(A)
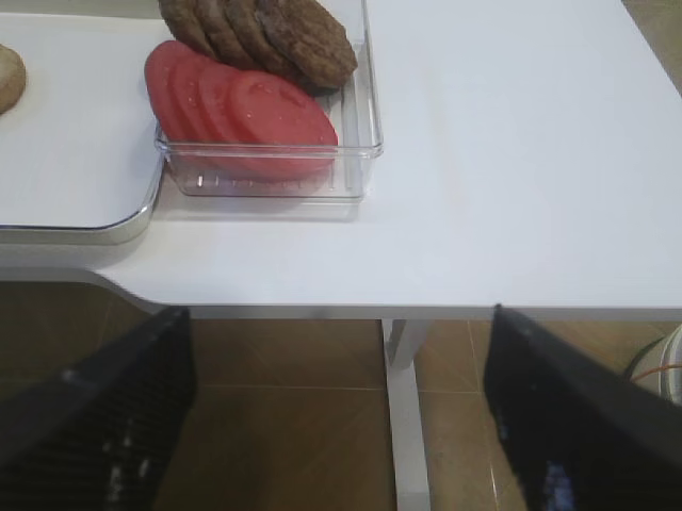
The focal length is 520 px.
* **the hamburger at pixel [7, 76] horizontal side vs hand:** left
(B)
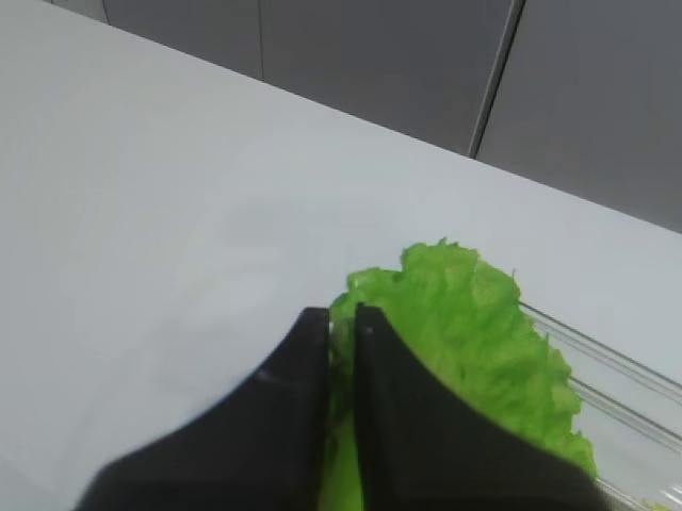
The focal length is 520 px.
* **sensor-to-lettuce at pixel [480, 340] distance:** 15.0 centimeters
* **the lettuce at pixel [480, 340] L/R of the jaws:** right
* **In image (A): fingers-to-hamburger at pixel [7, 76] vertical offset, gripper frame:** 4.0 centimeters up
